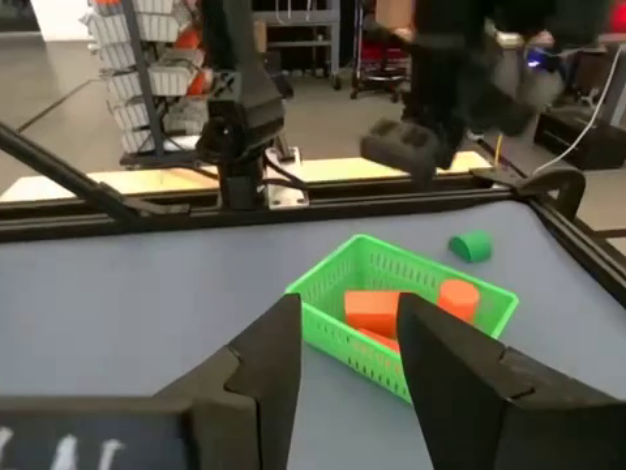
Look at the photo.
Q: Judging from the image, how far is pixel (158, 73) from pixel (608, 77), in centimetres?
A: 296
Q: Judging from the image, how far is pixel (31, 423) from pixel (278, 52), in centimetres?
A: 411
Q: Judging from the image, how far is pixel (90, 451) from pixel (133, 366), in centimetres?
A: 34
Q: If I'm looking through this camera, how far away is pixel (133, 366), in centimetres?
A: 34
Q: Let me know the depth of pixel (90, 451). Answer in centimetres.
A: 4
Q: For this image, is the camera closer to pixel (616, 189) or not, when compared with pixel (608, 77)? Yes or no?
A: Yes.
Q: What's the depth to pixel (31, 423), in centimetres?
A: 3
